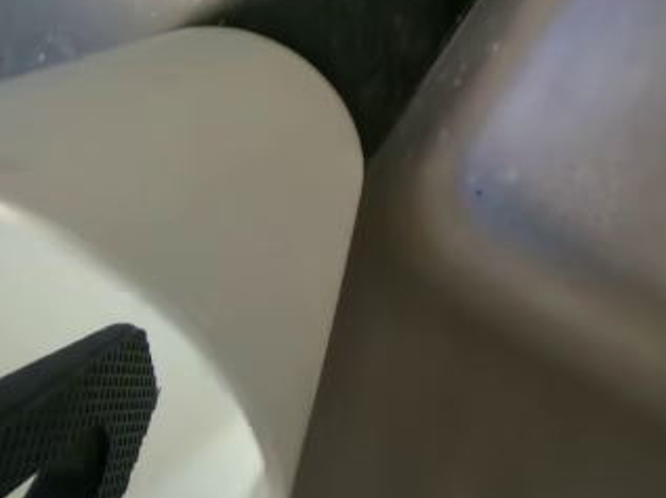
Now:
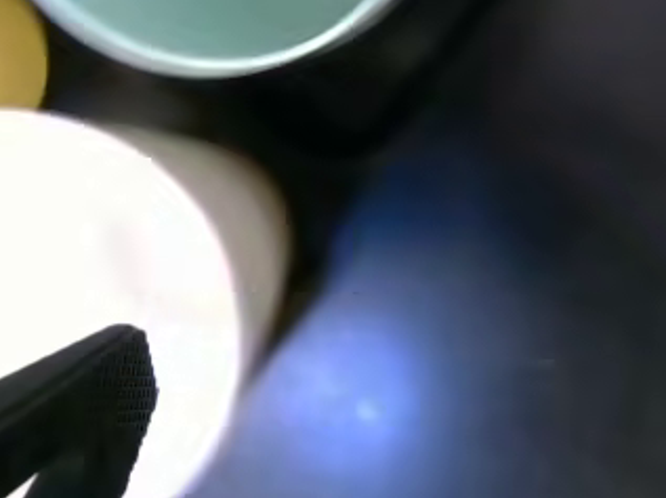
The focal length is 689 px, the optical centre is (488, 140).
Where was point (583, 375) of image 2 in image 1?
out of view
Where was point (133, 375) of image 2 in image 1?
on the gripper
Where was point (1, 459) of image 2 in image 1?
on the gripper
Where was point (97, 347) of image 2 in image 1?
on the gripper
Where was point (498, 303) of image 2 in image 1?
out of view
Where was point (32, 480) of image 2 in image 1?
on the gripper
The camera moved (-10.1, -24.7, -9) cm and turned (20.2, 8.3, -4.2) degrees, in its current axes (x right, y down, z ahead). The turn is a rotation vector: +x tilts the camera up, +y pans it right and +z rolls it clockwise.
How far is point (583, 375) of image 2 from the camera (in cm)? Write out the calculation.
Same point in image 1: out of view, so can't triangulate
Estimated depth ≈ 22.8 cm
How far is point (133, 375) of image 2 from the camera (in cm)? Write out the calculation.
Same point in image 1: it moves with the camera, so can't triangulate
Estimated depth ≈ 9.2 cm
